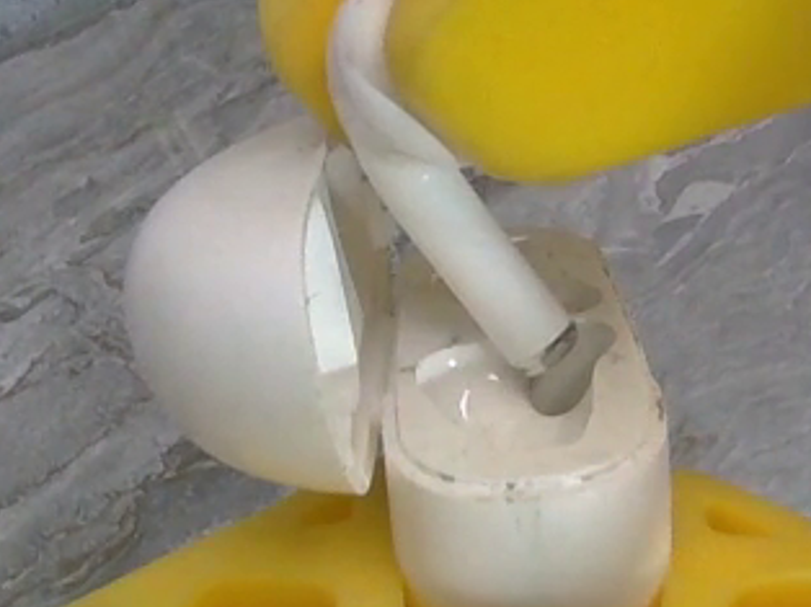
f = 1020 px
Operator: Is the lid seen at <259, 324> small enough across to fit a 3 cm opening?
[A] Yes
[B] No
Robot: A
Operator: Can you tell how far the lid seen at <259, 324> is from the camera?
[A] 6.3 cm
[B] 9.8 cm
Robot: A
